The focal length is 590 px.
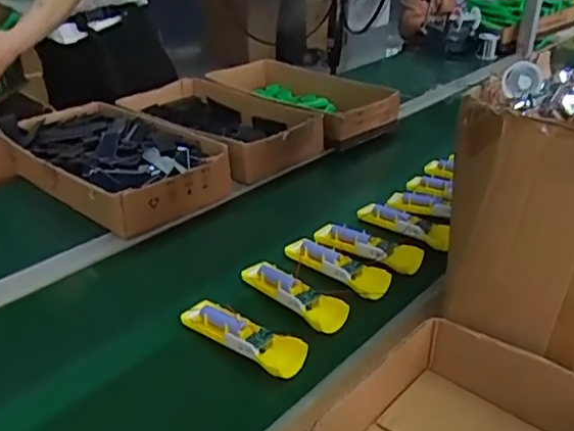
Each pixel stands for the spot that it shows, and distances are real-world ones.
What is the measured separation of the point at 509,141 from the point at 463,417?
0.269 metres

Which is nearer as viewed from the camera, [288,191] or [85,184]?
[85,184]

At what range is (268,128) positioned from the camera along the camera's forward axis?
1190 mm

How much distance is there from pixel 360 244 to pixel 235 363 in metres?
0.244

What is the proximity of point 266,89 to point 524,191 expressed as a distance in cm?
87.2

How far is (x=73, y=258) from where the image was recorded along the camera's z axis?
0.843 m

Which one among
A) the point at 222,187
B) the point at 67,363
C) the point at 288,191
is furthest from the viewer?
the point at 288,191

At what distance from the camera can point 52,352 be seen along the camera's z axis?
29.05 inches

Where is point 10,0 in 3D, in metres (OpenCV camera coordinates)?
(-0.594, -0.462, 1.315)

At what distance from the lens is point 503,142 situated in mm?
552

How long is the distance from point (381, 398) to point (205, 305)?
9.99 inches

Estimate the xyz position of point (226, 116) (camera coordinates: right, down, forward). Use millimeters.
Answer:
(-123, -200, 1218)

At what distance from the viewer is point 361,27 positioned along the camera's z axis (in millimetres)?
2064

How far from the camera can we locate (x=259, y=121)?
3.905ft

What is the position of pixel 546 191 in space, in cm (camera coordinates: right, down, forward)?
(25.4, -2.3, 56.8)

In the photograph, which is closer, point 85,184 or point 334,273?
point 334,273

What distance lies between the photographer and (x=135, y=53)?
4.678 ft

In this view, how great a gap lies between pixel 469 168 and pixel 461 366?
0.664 ft

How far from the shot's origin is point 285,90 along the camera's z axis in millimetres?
1335

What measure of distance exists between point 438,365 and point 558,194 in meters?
0.209

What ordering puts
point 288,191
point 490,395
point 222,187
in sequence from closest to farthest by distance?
point 490,395 < point 222,187 < point 288,191

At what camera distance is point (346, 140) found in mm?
1106
